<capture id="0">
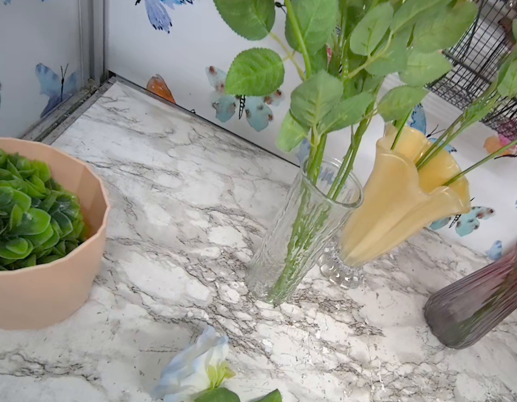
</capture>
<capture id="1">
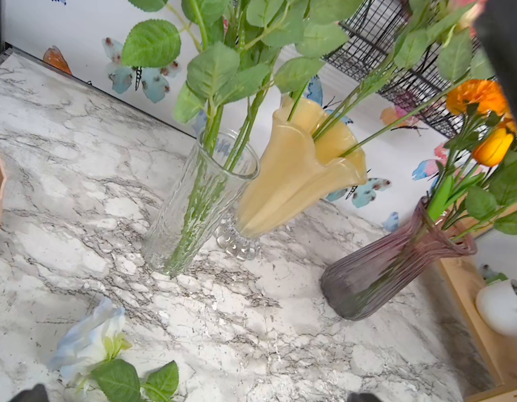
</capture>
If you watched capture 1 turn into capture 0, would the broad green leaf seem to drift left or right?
right
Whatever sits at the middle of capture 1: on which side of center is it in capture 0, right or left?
right
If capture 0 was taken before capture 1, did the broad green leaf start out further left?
no
